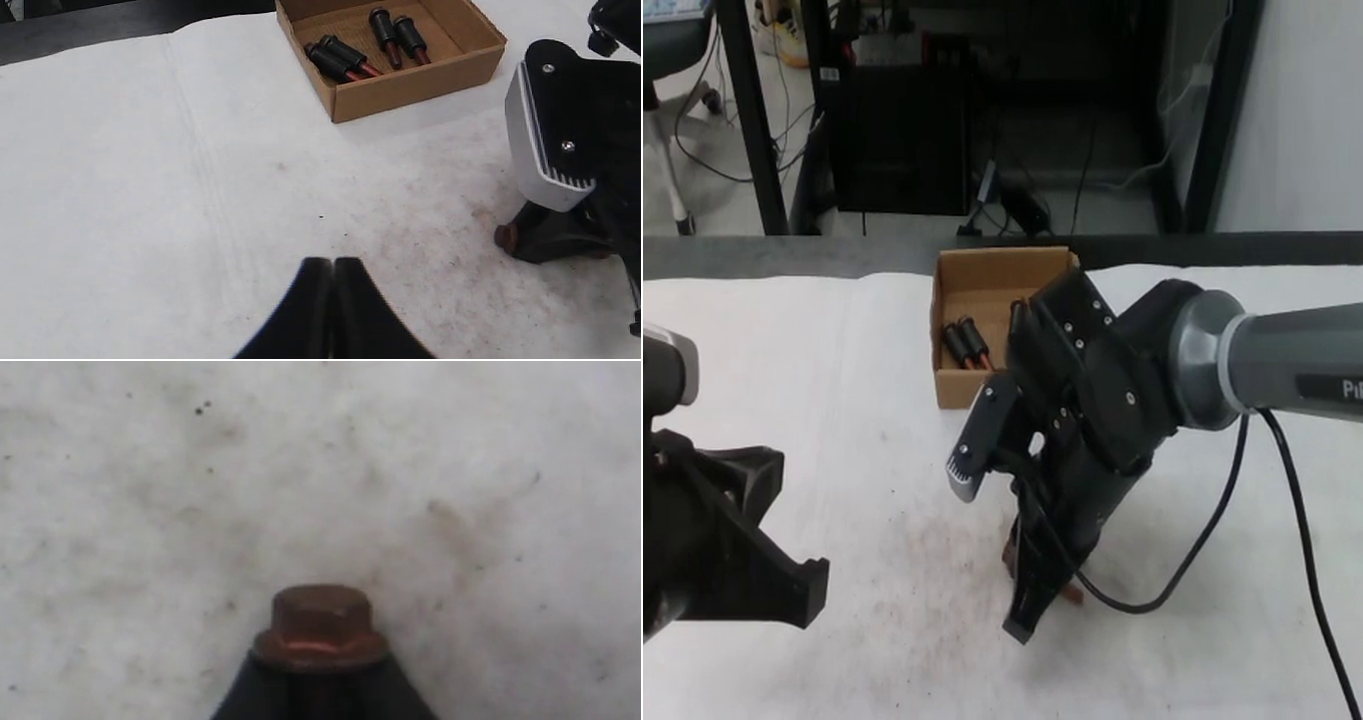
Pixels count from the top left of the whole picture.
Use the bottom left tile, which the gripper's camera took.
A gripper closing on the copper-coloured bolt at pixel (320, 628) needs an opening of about 0.017 m.
